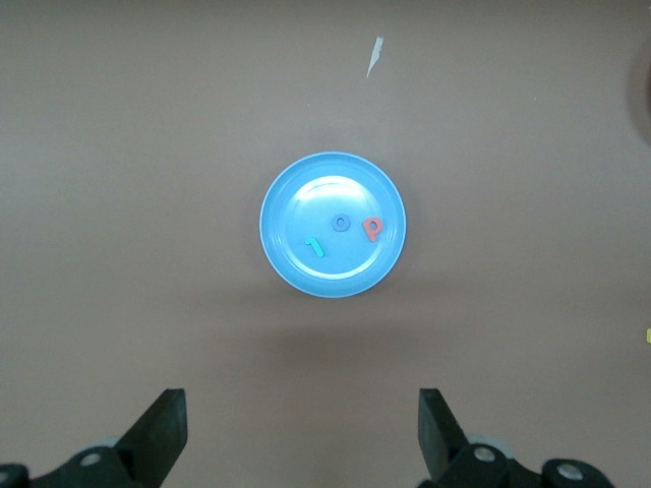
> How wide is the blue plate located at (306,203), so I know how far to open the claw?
Something like 19.9cm.
